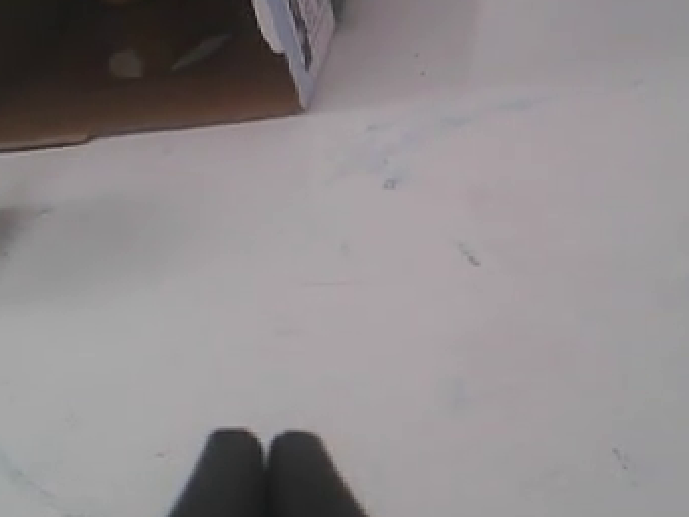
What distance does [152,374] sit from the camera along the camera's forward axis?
1.343 feet

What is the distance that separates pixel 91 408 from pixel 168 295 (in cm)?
6.9

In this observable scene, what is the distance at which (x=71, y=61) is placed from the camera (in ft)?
2.210

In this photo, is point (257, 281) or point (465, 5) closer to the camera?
point (257, 281)

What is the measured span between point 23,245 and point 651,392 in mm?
326

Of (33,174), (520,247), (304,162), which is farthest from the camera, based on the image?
(33,174)

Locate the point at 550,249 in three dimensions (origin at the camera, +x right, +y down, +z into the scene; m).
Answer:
(0.082, -0.004, 0.410)

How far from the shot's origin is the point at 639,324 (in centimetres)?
36.7

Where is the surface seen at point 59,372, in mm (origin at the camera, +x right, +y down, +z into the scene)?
(-124, 50, 425)

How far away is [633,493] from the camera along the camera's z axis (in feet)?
1.029

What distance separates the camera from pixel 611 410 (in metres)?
0.340

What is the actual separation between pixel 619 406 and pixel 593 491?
3.5cm

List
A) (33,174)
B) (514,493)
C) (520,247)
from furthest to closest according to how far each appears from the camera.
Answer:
(33,174), (520,247), (514,493)

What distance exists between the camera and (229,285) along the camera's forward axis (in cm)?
44.3

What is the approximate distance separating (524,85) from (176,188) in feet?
0.609

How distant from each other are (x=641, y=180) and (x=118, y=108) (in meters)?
0.317

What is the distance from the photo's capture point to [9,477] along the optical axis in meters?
0.382

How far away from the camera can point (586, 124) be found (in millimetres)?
472

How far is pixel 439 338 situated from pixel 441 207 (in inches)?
3.30

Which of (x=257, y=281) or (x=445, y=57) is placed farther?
(x=445, y=57)

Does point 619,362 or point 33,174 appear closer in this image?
point 619,362

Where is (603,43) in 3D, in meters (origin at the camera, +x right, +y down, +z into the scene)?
(0.132, -0.111, 0.525)

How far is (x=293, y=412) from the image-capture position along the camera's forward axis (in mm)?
372
